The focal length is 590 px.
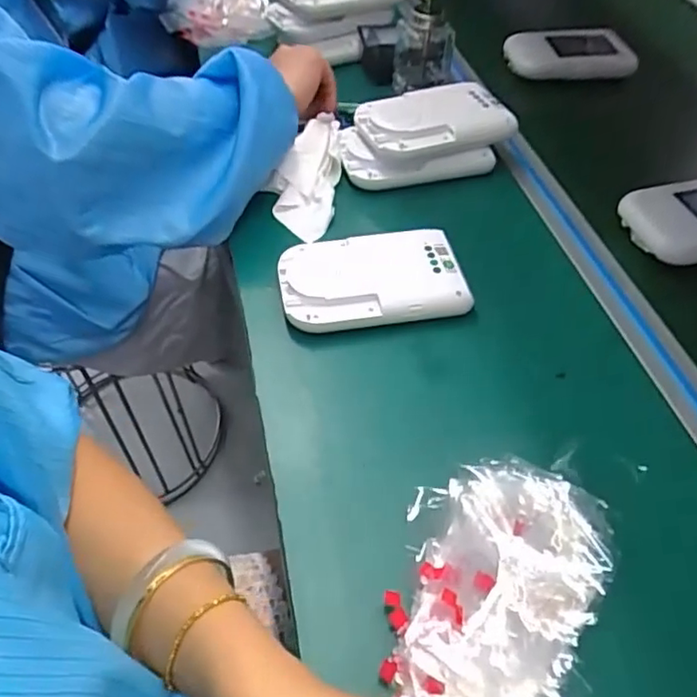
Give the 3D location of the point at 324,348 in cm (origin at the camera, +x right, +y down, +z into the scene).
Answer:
(-1.9, 0.0, 48.8)

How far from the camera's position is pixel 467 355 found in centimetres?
47.6

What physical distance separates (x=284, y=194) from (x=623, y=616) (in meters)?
0.469

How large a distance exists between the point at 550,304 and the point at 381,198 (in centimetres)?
20.7

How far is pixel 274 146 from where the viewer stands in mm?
566

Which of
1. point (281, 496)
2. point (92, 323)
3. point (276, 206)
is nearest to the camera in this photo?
point (281, 496)

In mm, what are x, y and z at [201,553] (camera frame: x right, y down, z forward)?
(-73, 102, 296)

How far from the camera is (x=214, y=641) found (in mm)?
251

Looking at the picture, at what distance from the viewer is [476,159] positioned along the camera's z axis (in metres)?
0.604

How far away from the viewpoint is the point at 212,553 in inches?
11.80

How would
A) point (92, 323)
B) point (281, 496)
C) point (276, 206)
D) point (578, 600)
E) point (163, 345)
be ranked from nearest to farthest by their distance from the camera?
1. point (578, 600)
2. point (281, 496)
3. point (276, 206)
4. point (92, 323)
5. point (163, 345)

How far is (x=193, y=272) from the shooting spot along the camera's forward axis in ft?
2.734

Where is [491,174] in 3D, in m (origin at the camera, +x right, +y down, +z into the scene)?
(0.147, -0.178, 0.609)

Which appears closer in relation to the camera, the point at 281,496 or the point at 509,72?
the point at 281,496

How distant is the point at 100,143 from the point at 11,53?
0.250ft

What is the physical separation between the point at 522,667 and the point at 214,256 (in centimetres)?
68.3

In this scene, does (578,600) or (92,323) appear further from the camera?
(92,323)

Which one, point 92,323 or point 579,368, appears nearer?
point 579,368

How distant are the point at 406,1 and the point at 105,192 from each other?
19.56 inches

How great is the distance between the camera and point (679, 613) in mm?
448

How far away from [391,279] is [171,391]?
68.5cm

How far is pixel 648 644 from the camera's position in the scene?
455mm

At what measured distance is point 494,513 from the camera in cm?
35.9
